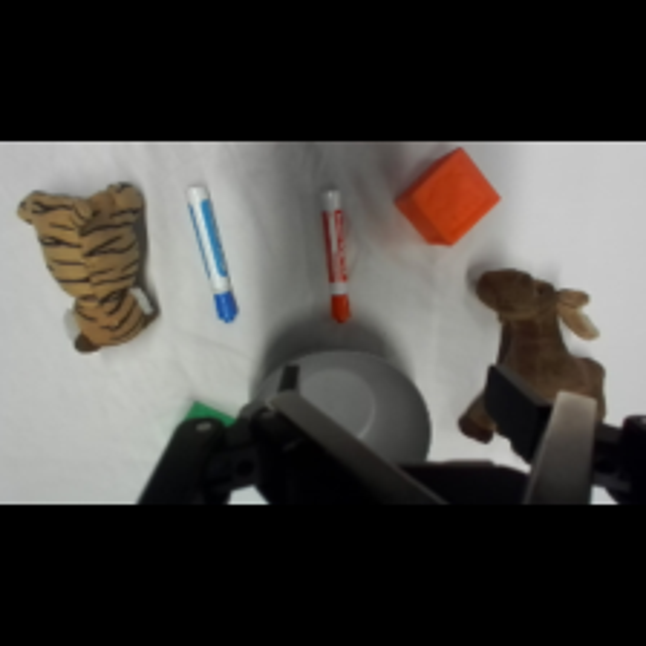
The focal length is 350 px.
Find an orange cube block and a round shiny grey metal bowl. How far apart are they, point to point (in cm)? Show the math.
Orange cube block: pixel (448, 197), depth ~ 28.1 cm
Round shiny grey metal bowl: pixel (347, 402), depth ~ 37.0 cm
Difference across the image ~ 19.9 cm
Depth difference = 37.0 - 28.1 = 8.9 cm
Straight-line distance = sqrt(difference across the image**2 + depth difference**2) = sqrt(19.9**2 + 8.9**2) = 21.8 cm
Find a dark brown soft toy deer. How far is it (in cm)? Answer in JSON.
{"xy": [534, 350], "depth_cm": 31.8}
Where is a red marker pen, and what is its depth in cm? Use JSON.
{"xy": [335, 260], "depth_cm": 32.3}
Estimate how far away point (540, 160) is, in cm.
32.7
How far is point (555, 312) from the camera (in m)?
0.309
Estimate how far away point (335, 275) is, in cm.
32.7
